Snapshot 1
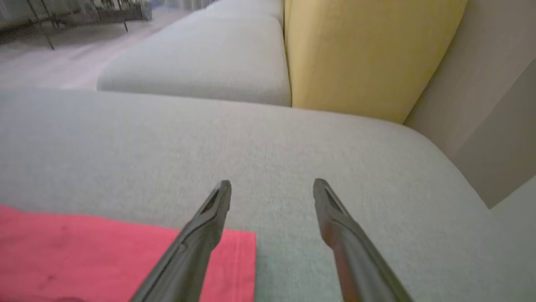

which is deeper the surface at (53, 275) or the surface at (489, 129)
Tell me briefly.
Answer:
Probably the surface at (489, 129).
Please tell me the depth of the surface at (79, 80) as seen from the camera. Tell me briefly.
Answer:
Looks like 1208 millimeters.
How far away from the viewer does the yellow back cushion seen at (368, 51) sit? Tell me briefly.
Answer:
Maybe 433 millimeters.
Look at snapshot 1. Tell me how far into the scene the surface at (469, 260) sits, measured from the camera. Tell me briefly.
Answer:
About 222 millimeters.
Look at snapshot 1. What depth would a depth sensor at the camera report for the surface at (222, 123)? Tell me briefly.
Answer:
Looks like 346 millimeters.
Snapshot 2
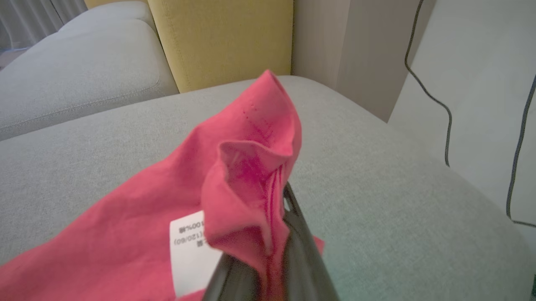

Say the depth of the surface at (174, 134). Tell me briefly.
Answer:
Approximately 282 millimeters.
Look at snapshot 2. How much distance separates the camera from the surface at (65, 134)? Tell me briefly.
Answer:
307 millimeters.
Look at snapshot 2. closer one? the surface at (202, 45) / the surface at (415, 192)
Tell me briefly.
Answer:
Closer: the surface at (415, 192)
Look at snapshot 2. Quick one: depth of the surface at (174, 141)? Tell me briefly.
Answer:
It's about 269 millimeters away.
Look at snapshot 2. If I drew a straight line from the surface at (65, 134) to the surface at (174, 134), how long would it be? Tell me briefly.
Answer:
Best guess: 185 millimeters.
